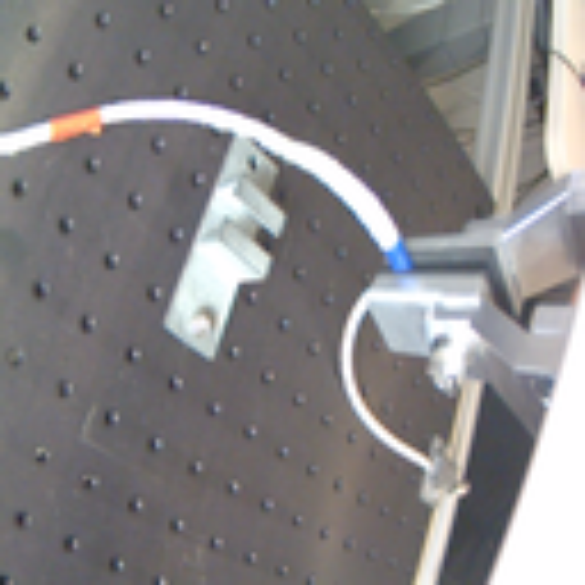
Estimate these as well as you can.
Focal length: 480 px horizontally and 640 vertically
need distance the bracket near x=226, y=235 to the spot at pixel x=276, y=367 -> 75 millimeters
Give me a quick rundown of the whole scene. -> A dark board with a grid of small holes fills most of the view, with a notched silver metal bracket on it. A white cable with an orange band and a blue end curves across the top to a grey metal gripper-like part on the right. A thinner white wire loops below that part, and there's some blurry background clutter at the top right.
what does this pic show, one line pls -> A wrist-camera style view of a notched metal bracket on a dark perforated board, with a white cable running to grey metal hardware on the right.
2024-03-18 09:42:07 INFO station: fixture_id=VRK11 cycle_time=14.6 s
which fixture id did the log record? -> The log recorded fixture id VRK11.
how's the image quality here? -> Soft and blurry, overexposed at lower right.
